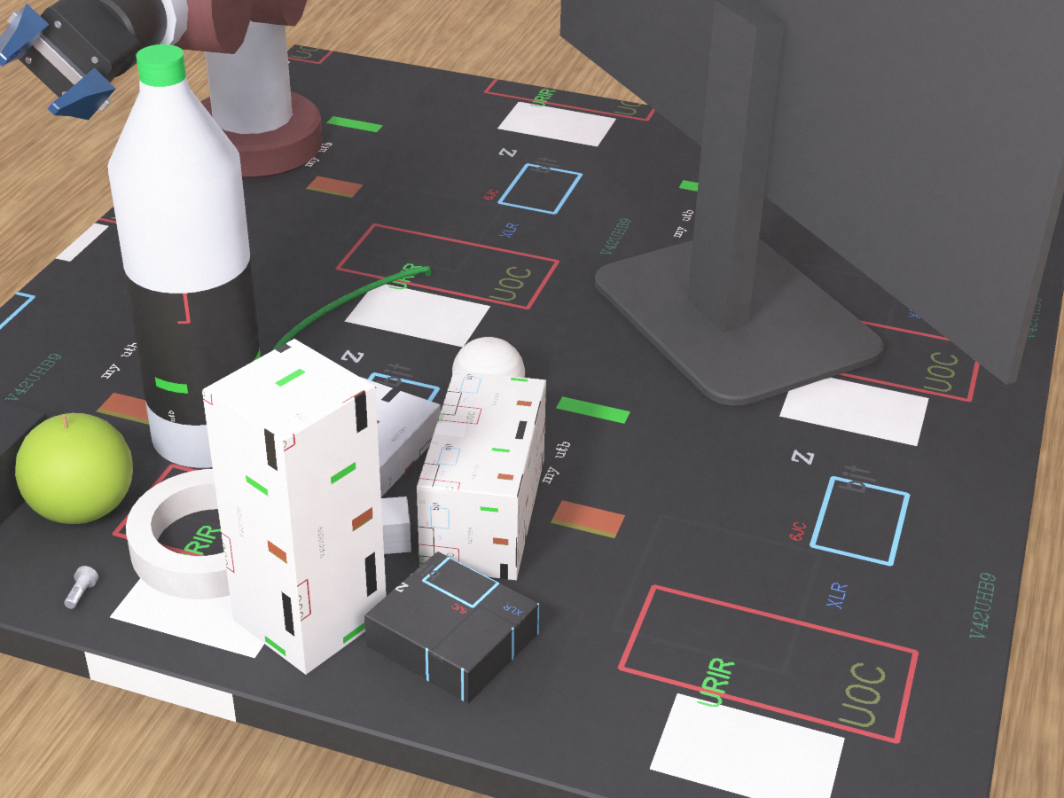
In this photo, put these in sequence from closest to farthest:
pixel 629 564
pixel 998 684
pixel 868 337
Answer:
pixel 998 684, pixel 629 564, pixel 868 337

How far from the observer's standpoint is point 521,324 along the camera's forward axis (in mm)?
1338

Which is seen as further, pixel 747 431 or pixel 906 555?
pixel 747 431

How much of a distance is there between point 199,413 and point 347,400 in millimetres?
256

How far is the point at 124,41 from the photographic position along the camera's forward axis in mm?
1138

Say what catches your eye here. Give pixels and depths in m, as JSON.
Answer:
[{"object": "bolt", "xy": [82, 582], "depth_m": 1.064}, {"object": "cube", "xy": [395, 525], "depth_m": 1.093}]

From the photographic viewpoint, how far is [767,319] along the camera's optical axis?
133.2cm

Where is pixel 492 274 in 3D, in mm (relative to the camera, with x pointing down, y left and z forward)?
(-110, 35, 1399)

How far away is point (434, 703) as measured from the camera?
0.999m

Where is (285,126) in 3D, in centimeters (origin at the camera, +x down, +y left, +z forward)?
(-26.5, 23.9, 154.0)

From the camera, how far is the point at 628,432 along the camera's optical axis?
122.3 cm

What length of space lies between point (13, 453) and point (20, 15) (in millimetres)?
304

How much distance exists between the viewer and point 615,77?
4.634ft

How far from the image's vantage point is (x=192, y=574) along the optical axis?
1.055 meters

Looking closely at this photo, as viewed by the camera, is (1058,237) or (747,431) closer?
(747,431)

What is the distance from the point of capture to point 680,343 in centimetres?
130.2

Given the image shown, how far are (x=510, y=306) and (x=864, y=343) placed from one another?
0.299 meters

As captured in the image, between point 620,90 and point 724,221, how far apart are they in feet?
6.834
